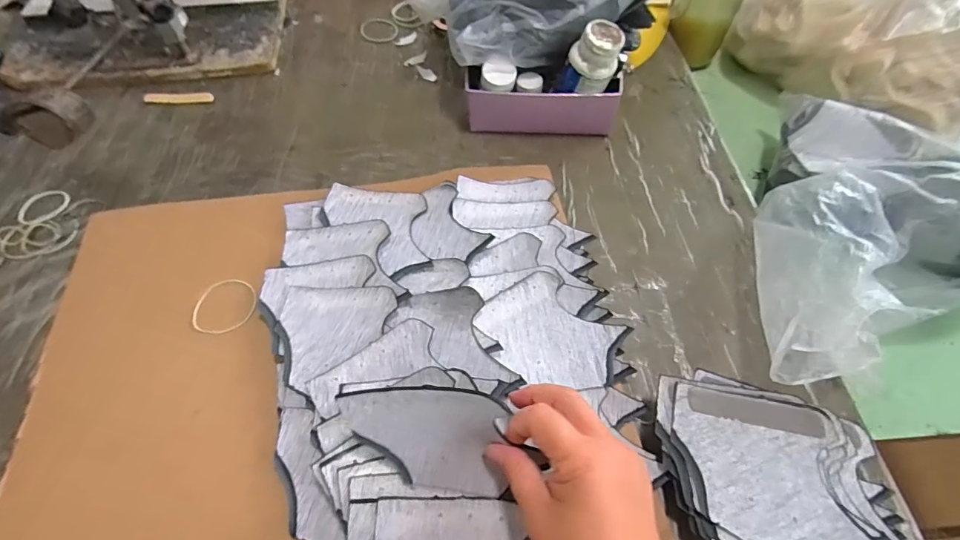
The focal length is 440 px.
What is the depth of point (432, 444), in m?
0.287
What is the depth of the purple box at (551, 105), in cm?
50.9
